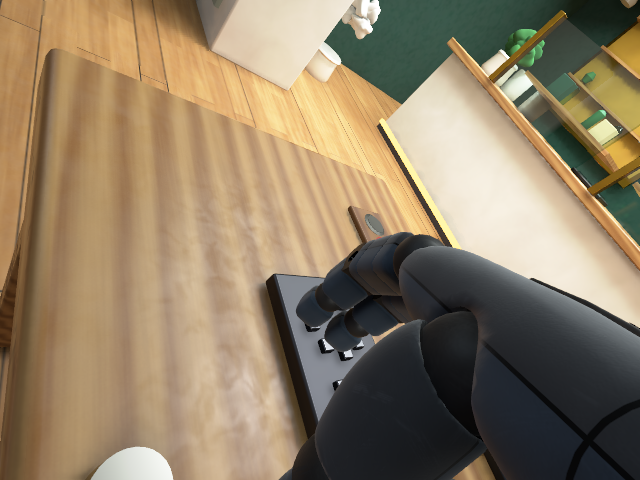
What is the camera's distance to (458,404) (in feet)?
0.210

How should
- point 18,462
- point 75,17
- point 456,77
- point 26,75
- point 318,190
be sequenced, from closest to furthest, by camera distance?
point 18,462 → point 318,190 → point 26,75 → point 75,17 → point 456,77

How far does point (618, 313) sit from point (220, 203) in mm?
2681

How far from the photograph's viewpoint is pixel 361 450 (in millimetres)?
69

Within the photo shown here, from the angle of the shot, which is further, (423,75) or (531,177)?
(423,75)

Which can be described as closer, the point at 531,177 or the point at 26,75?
the point at 26,75

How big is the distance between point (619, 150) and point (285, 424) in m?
5.340

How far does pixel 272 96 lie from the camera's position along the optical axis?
2583 mm

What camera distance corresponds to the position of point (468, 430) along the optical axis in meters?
0.066

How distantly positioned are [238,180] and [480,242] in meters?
2.754

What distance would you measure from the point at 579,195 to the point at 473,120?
106.9 cm

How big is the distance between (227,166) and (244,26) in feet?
7.145

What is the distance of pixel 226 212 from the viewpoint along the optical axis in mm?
480

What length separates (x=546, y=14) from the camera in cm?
471.3

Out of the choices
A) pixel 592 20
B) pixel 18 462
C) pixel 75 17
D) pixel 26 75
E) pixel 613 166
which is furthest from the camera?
pixel 592 20

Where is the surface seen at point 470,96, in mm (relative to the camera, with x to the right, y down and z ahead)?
(1291, -1231, 3134)

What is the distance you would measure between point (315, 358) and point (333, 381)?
3.2cm

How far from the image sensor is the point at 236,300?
0.408 metres

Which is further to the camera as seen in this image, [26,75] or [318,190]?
[26,75]

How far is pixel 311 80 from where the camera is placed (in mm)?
3319

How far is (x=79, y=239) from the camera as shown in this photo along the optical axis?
333 millimetres

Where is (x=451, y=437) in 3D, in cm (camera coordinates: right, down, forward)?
(2.3, 3.5, 6.4)

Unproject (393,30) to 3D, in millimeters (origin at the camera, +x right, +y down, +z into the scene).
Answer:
(849, -2419, 4219)
